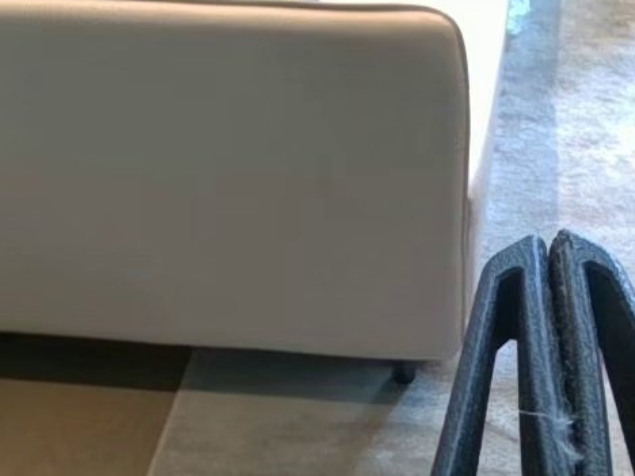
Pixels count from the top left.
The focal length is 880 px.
(1) Please give distance of the surface at x=240, y=404 from the surface at x=409, y=261.
Solution: 433 millimeters.
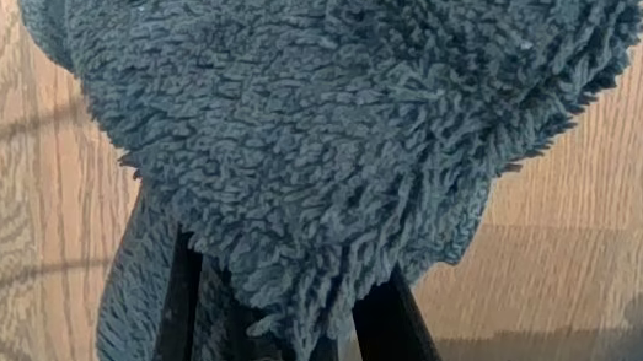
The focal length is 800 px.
(2) Please give distance of the surface at x=566, y=159 from the surface at x=26, y=120.
Solution: 333 millimeters.
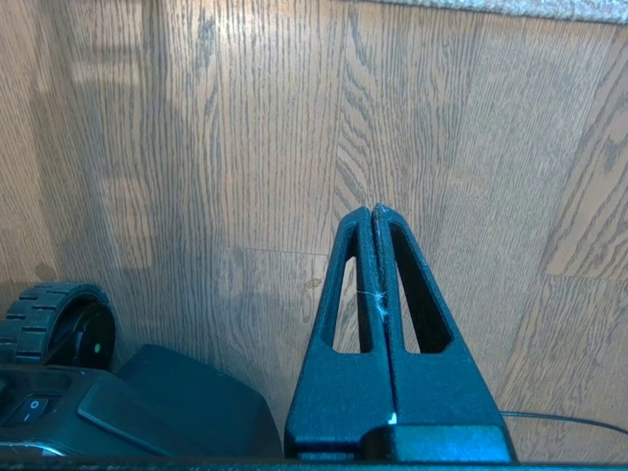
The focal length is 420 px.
(3) Please give distance of the surface at x=404, y=76 from the surface at x=111, y=231.
Solution: 377 millimeters.
